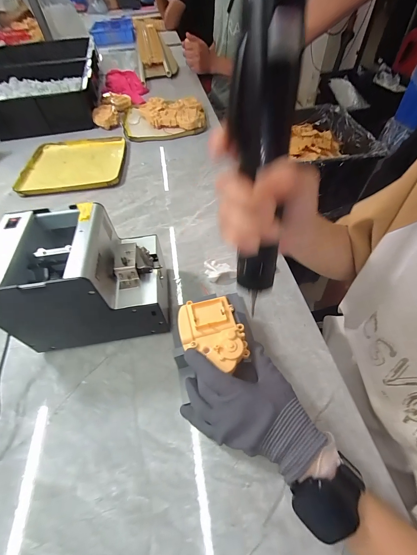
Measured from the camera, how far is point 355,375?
38.7 cm

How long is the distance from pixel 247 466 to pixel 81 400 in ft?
0.69

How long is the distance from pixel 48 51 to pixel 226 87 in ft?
2.71

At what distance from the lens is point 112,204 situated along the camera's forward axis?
22.30 inches

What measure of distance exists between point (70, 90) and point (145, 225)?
1.967 feet

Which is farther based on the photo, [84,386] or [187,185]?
[187,185]

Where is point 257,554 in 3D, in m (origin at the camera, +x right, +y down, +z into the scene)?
(0.045, 0.252, 0.228)

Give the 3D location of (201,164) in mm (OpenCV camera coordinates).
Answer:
(-18, -285, 638)

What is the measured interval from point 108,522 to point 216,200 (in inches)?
20.37

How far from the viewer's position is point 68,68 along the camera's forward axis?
0.97m

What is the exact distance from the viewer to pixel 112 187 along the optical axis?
599mm

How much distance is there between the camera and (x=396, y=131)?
132.8cm

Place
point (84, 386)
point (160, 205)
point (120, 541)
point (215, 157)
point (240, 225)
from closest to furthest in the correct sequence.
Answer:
point (240, 225) → point (120, 541) → point (84, 386) → point (160, 205) → point (215, 157)

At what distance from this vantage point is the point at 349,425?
28.7cm

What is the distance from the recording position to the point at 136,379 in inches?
13.03

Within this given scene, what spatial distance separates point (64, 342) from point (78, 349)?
20mm

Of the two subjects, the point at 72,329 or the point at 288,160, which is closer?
the point at 288,160

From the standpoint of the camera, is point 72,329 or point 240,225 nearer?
point 240,225

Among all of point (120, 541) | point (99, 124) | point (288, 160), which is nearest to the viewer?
point (288, 160)

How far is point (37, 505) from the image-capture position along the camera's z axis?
26.0cm

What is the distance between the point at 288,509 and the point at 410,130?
5.623 ft

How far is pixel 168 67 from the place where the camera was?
3.390ft

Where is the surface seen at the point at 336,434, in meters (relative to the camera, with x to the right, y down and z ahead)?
(0.144, 0.177, 0.280)
